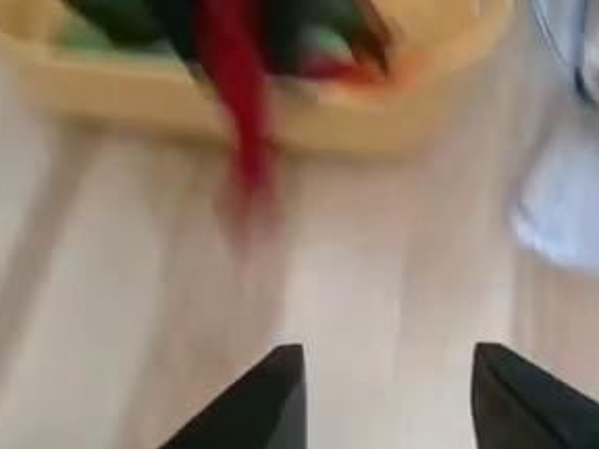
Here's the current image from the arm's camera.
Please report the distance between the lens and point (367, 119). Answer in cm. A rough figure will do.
25 centimeters
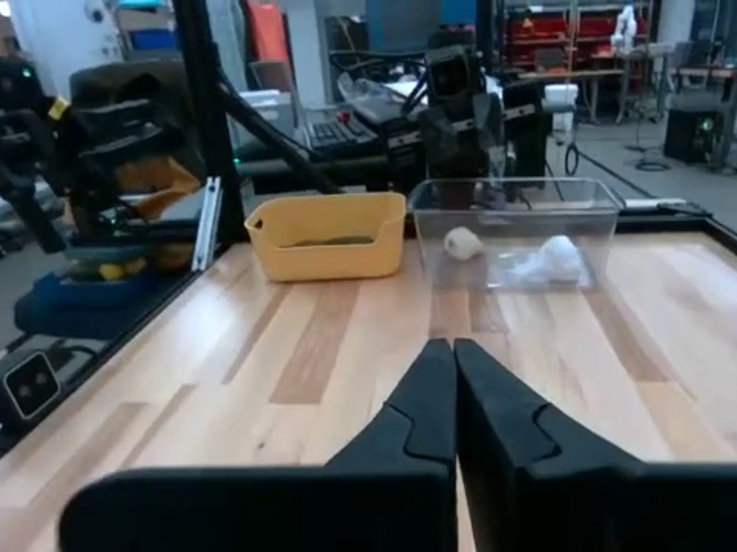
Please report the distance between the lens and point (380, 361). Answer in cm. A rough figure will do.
44 centimeters
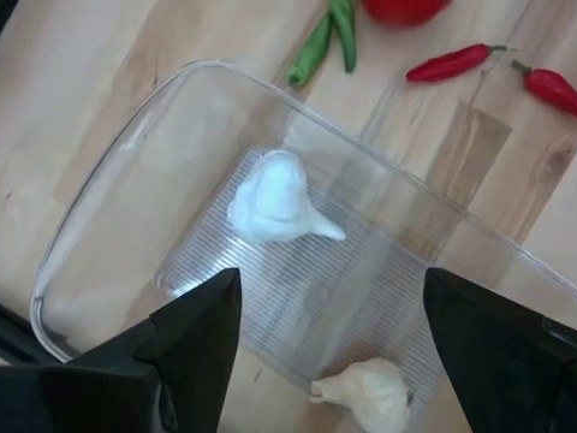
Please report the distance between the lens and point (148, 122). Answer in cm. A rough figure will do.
18 centimeters
